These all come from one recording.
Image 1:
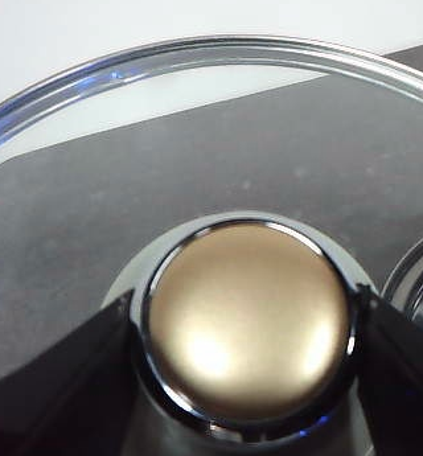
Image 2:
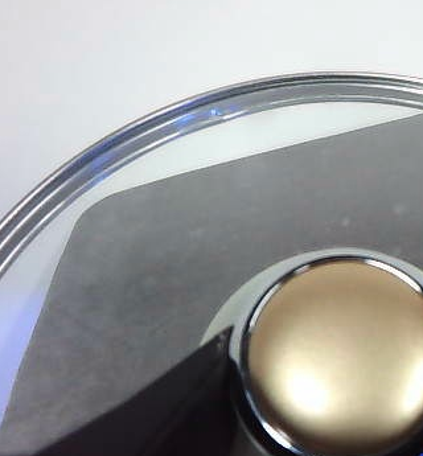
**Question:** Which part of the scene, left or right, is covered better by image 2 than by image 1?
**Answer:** left

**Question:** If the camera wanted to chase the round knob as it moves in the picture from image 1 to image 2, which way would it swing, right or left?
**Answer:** right

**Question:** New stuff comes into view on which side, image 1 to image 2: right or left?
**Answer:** left

